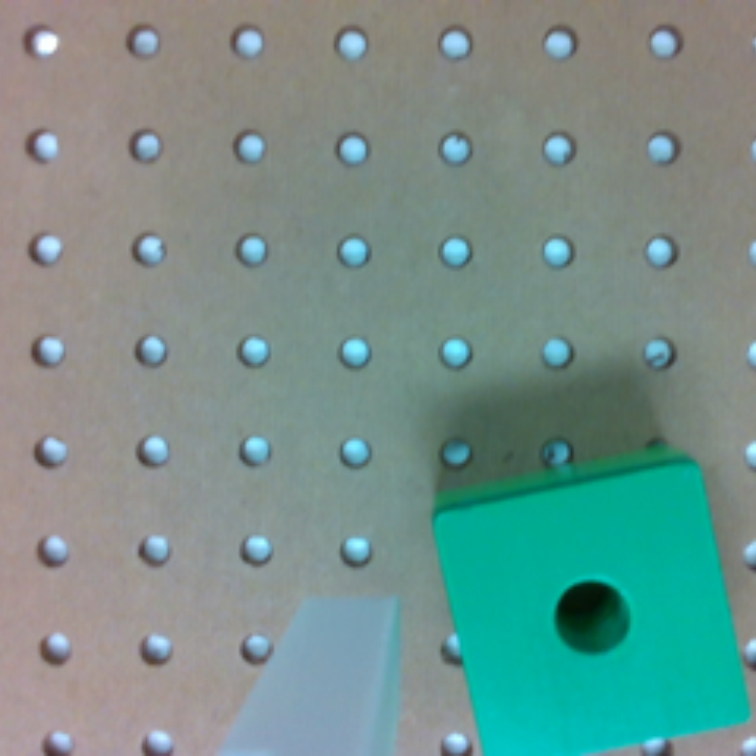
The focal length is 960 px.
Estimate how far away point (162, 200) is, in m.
0.238
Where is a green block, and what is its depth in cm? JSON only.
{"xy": [596, 603], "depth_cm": 23.7}
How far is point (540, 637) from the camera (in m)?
0.212
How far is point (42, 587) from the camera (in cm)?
24.4
